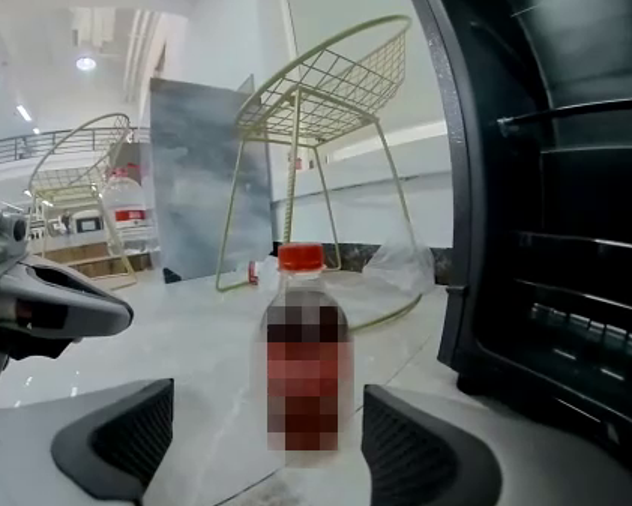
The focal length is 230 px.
Estimate depth: the spot at pixel column 353, row 137. Measure in millimetres. Leave out the unit.

945

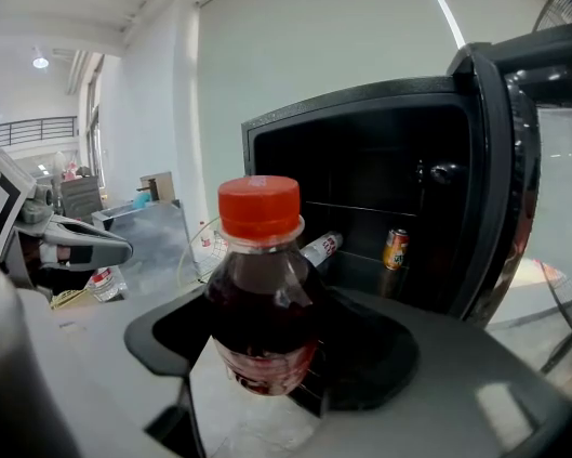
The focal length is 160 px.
Estimate depth: the spot at pixel column 377, row 207. Measure in millimetres. Leave out the unit.

450

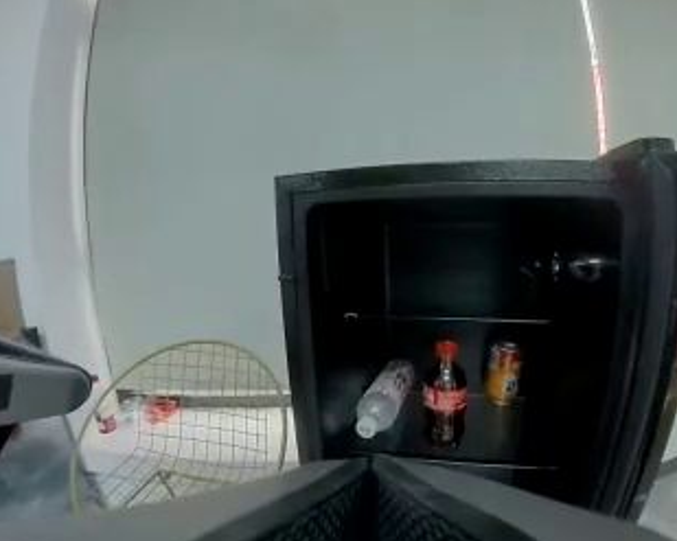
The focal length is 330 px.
Estimate depth: the spot at pixel column 542, row 73. Measure in millimetres. Leave out the unit.

804

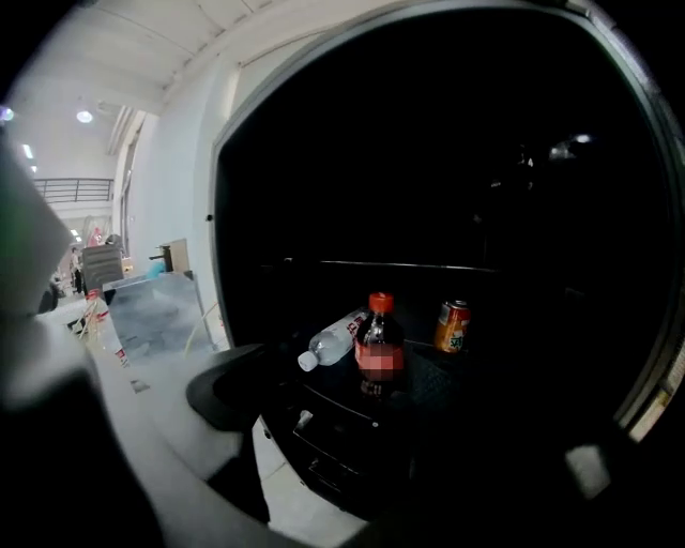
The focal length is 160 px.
Estimate depth: the spot at pixel column 389, row 315. Measure in millimetres. Leave out the unit.

185

